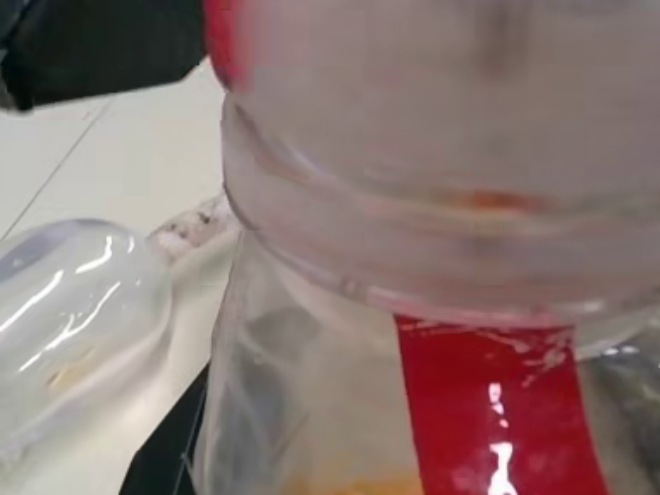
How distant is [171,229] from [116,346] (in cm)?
5.5

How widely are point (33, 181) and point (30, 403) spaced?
22.8 cm

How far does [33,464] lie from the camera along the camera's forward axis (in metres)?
0.25

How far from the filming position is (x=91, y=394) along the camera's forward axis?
0.25 meters

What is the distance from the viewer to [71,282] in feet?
0.80

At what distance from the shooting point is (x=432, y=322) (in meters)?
0.06

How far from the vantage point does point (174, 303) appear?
30.7cm

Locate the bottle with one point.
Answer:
(502, 413)

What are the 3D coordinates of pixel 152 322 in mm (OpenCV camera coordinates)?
(-67, 29, 261)

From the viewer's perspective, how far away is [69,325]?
0.791 ft

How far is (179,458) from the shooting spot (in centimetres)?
6.7

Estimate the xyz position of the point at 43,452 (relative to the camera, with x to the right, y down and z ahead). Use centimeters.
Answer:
(-10.6, 7.7, 25.5)

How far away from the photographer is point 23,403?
236 mm
